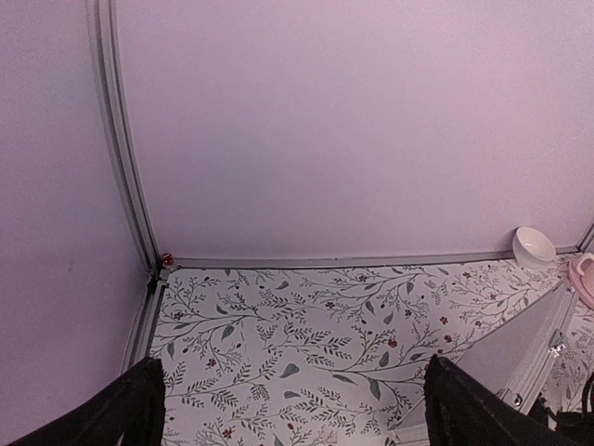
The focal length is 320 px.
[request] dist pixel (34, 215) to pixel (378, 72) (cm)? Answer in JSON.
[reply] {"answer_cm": 47.7}
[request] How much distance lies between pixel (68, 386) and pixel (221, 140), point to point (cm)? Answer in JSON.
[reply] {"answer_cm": 41.1}
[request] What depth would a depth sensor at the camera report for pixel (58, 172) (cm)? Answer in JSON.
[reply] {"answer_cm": 29.8}
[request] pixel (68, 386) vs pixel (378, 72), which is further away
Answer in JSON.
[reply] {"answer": "pixel (378, 72)"}
